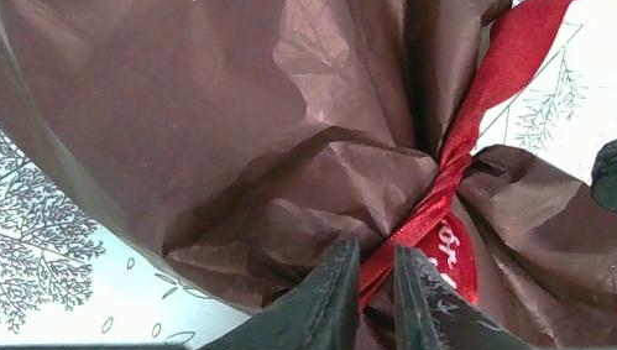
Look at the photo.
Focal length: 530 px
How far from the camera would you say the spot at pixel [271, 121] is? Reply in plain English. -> The distance between the lens and the spot at pixel [271, 121] is 127 millimeters.
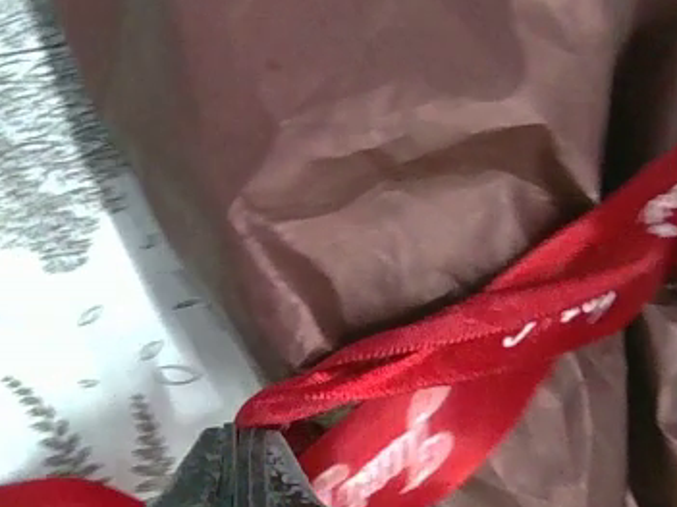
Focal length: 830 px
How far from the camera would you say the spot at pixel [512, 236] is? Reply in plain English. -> The distance between the lens and the spot at pixel [512, 236] is 173 millimeters.
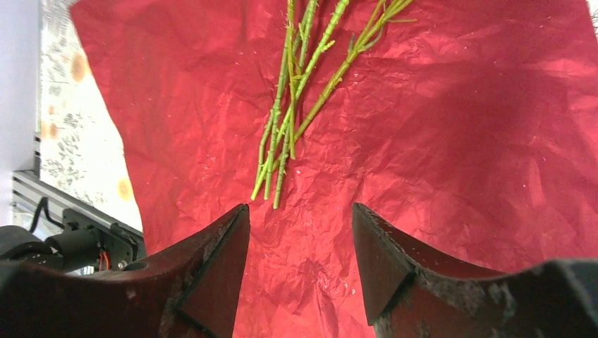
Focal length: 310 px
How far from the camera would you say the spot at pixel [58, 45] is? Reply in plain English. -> The distance between the lens and the spot at pixel [58, 45] is 520 millimeters.
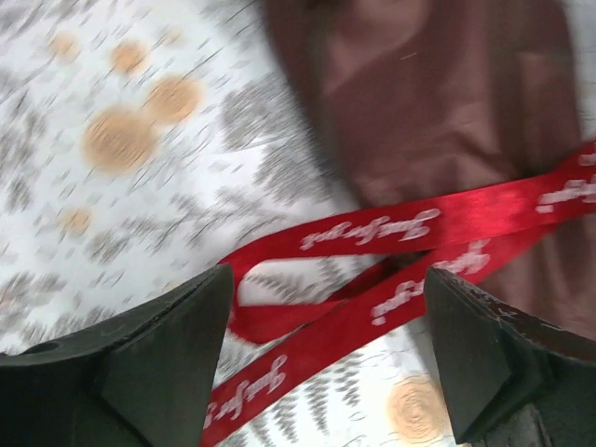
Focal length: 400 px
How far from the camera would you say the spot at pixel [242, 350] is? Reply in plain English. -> The distance between the lens and the spot at pixel [242, 350] is 229 millimeters.
